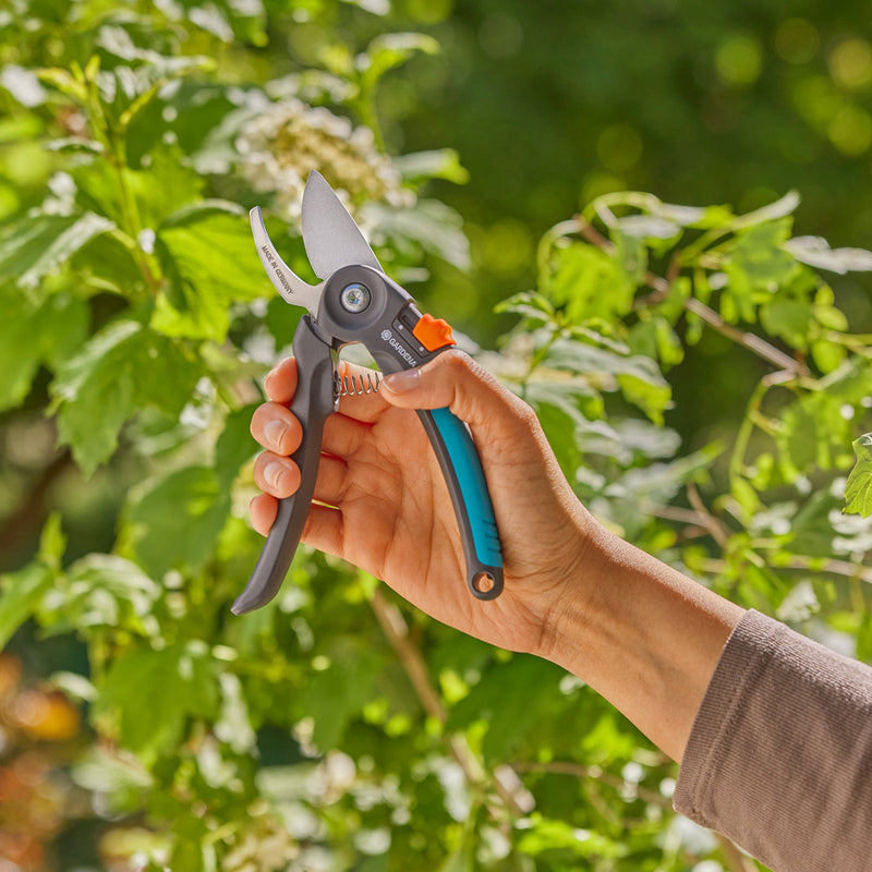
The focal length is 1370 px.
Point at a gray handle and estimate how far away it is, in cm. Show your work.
Position in the image: (307, 463)
Edge pixels: (262, 605), (307, 315)
Size in pixels = √((307 − 262)² + (605 − 315)²) = 293 px
Physical size ≈ 12.9 cm
Distance from the camera = focal length × physical size / size in pixels = 1370 × 12.9 / 293 = 60.3 cm
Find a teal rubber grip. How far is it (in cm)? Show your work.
Position in the image: (470, 488)
Edge pixels: (446, 408), (500, 586)
Size in pixels = √((500 − 446)² + (586 − 408)²) = 186 px
Physical size ≈ 7.7 cm
Distance from the camera = focal length × physical size / size in pixels = 1370 × 7.7 / 186 = 56.7 cm
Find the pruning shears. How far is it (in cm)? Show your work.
Position in the image: (321, 383)
Edge pixels: (311, 173), (474, 595)
Size in pixels = √((474 − 311)² + (595 − 173)²) = 452 px
Physical size ≈ 19.3 cm
Distance from the camera = focal length × physical size / size in pixels = 1370 × 19.3 / 452 = 58.5 cm
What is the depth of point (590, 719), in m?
0.71
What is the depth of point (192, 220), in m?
0.64
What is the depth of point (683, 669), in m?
0.57
